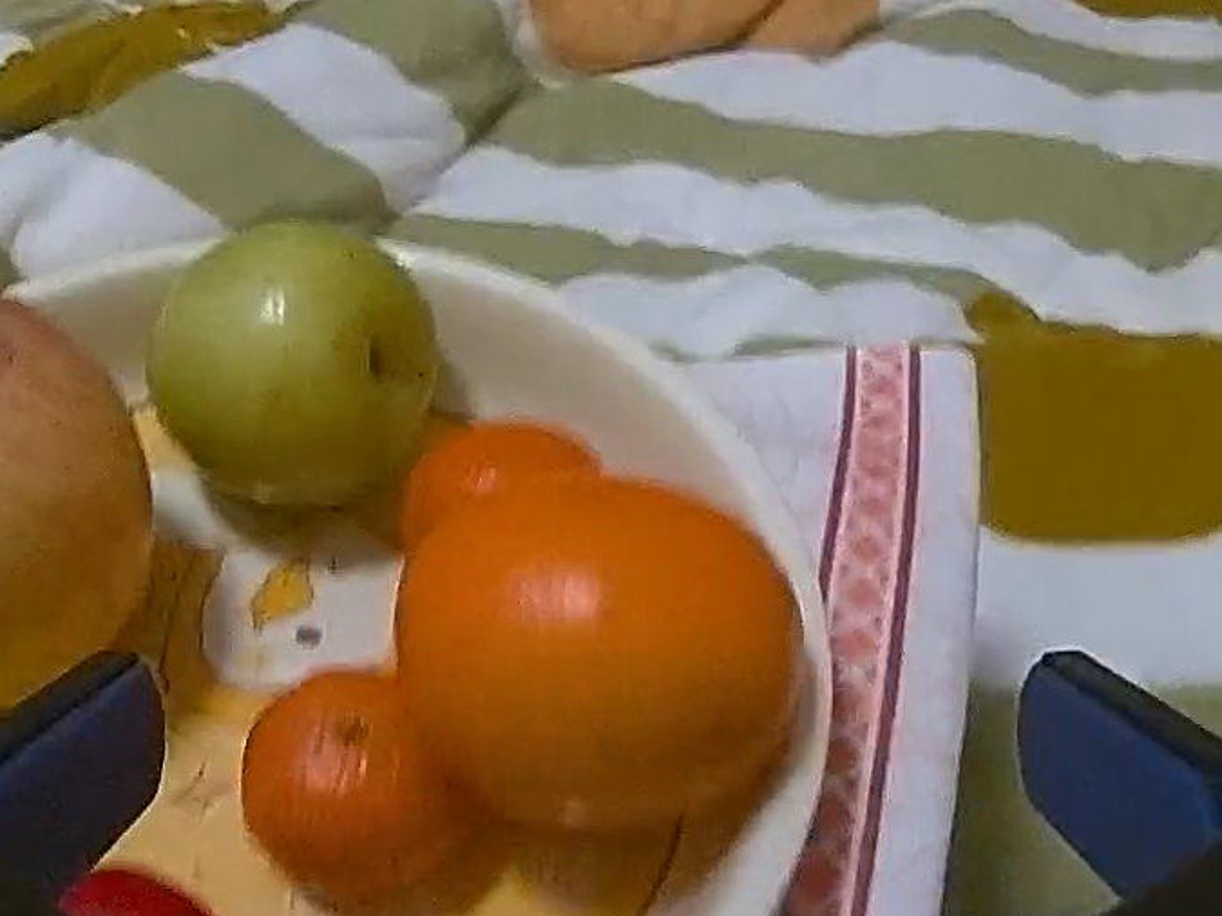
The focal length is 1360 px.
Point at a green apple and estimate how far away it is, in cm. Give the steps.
Position in the image: (294, 348)
Opposite edges: (152, 332), (431, 397)
Apparent size = √((431 - 152)² + (397 - 332)²) = 286 px
Actual size ≈ 5.5 cm
Depth = focal length · actual size / apparent size = 1360 · 5.5 / 286 = 26.2 cm
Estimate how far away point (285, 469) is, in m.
0.243
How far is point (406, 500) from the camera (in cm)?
24.1
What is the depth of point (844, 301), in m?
0.534
